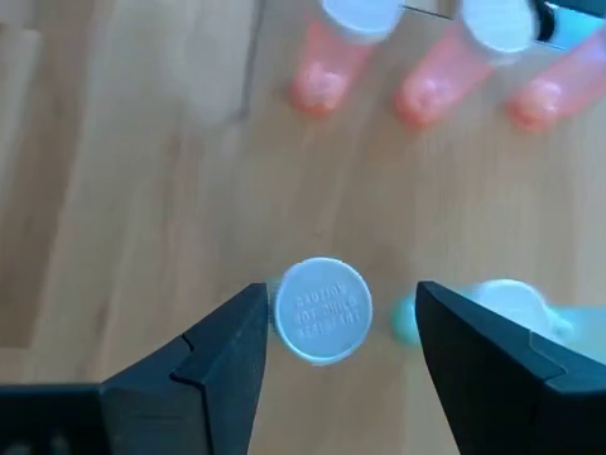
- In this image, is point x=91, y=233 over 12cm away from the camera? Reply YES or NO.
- YES
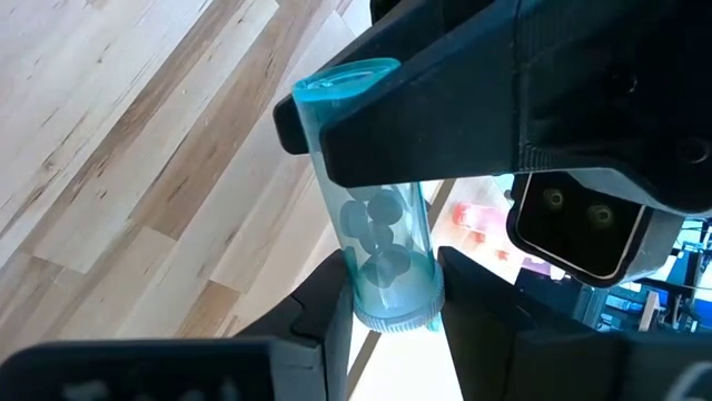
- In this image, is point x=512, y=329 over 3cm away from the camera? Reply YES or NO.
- YES
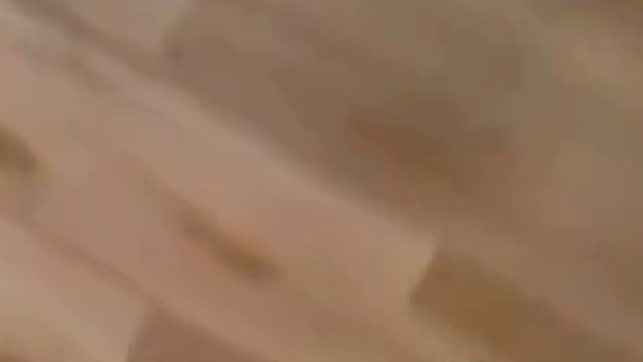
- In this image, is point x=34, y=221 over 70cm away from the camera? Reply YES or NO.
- NO
